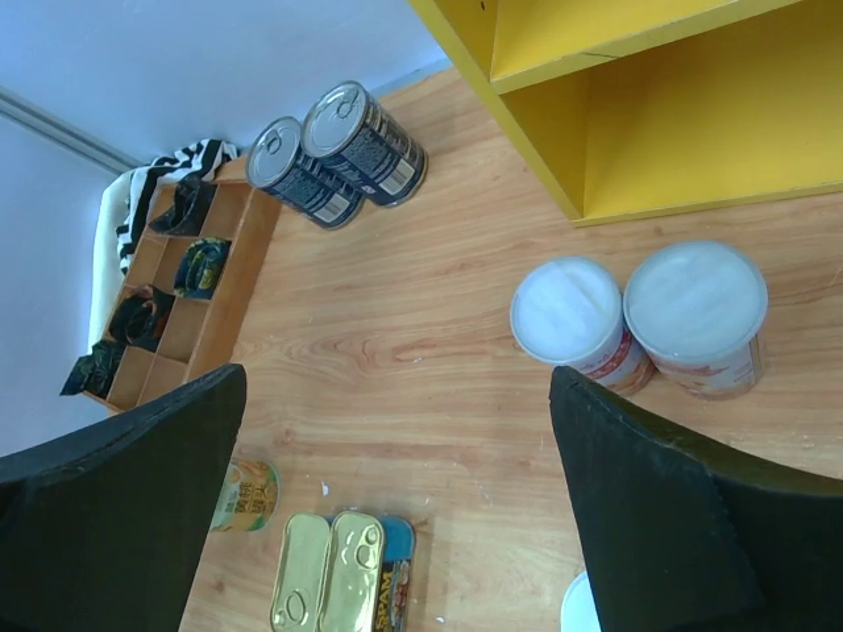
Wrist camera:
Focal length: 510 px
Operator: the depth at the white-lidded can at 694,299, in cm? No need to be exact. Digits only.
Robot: 26
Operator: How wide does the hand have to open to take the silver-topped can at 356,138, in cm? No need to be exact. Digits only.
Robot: 8
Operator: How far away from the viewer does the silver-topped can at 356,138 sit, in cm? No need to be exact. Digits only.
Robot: 49
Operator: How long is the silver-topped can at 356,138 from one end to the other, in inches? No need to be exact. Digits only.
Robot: 5
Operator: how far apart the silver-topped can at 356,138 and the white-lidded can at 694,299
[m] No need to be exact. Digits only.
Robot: 0.34
